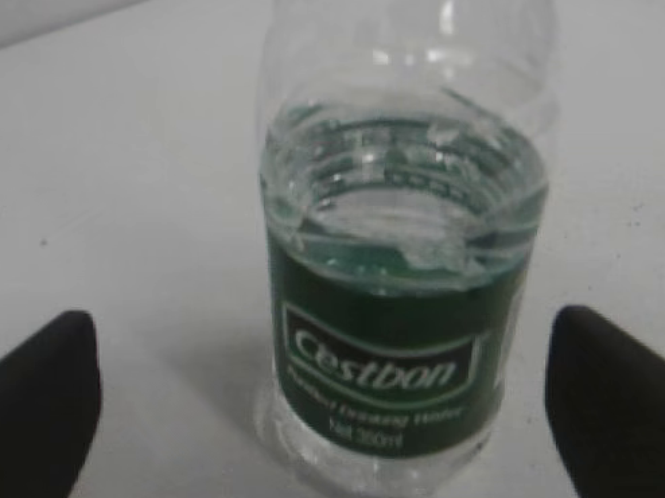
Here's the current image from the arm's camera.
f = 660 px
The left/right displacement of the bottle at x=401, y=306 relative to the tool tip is 1.5 cm right.
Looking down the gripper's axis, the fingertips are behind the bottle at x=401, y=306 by 0.9 cm.
